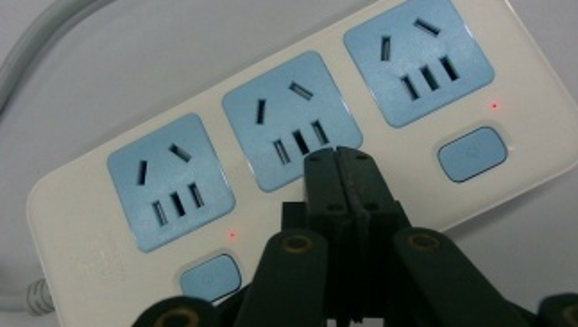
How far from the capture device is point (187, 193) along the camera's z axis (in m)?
0.121

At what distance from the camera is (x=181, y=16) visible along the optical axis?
0.540 ft

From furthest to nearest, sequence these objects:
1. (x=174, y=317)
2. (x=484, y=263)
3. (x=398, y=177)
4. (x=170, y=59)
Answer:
(x=170, y=59)
(x=484, y=263)
(x=398, y=177)
(x=174, y=317)

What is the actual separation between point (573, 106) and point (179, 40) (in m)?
0.143

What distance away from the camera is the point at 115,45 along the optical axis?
0.168 metres

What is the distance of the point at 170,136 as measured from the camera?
124 millimetres

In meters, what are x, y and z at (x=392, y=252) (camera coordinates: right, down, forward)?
(0.019, 0.016, 0.070)

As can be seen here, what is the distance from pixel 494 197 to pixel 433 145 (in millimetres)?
22

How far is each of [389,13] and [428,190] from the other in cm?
5.5

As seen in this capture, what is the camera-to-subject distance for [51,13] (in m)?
0.169

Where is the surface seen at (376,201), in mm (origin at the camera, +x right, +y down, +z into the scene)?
(18, 7, 77)

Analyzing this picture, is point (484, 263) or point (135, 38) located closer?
point (484, 263)

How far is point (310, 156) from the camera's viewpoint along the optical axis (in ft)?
0.359

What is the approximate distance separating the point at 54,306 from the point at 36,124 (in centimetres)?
7.9

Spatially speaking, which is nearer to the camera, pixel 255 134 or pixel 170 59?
pixel 255 134

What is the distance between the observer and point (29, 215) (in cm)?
13.1

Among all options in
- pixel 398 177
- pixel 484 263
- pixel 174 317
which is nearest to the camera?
pixel 174 317

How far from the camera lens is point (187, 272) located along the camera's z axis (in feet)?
0.387

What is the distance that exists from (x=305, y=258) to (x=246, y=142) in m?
0.060

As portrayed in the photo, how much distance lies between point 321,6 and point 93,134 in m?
0.108

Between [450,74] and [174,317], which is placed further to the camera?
[450,74]

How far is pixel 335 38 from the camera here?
119mm

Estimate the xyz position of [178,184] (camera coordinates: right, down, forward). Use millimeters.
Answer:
(-34, 7, 122)
